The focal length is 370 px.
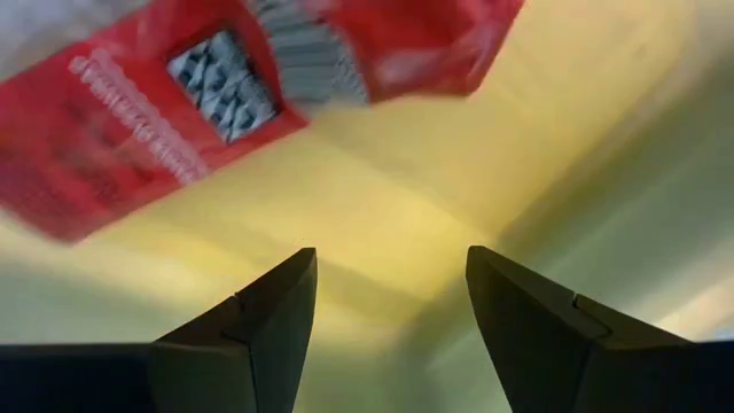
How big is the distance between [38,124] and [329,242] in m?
0.10

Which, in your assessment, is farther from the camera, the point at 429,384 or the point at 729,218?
the point at 429,384

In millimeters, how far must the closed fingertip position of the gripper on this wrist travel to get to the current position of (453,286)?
90

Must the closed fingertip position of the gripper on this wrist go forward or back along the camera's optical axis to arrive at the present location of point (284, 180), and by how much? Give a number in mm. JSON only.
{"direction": "forward", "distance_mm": 31}

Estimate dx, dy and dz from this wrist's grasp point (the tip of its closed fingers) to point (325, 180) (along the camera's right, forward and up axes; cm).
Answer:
(-2.6, 3.5, 2.8)

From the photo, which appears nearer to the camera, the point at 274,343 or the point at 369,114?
the point at 274,343

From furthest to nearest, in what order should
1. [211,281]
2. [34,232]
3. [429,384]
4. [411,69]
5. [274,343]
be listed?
[429,384] → [211,281] → [34,232] → [411,69] → [274,343]

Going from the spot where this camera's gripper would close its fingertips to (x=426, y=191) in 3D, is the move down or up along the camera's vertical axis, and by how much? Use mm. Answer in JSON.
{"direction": "up", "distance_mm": 25}

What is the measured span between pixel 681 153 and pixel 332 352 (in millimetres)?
165

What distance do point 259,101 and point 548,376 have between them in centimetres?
9.4

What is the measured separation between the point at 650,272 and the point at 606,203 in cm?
3.0

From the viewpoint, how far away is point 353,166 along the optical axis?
14.3 cm

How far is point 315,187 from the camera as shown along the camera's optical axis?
14.5cm

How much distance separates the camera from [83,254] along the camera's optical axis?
0.423 ft

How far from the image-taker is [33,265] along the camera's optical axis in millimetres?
121

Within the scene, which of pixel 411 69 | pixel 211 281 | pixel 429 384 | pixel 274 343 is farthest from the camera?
pixel 429 384

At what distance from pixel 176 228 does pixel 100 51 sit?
0.243ft

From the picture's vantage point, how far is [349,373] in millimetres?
175

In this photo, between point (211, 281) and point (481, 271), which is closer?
point (481, 271)

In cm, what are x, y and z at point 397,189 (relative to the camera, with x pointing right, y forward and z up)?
(1.4, 15.4, 0.7)

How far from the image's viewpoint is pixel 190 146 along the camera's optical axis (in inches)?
4.22

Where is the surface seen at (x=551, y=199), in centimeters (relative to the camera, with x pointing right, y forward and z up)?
(8.1, 16.2, 0.3)

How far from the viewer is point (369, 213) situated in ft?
0.52

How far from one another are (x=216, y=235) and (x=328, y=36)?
96 millimetres

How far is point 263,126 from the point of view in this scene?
10.9cm

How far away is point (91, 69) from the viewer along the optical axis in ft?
0.29

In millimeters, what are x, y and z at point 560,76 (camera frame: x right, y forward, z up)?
(69, 131, 46)
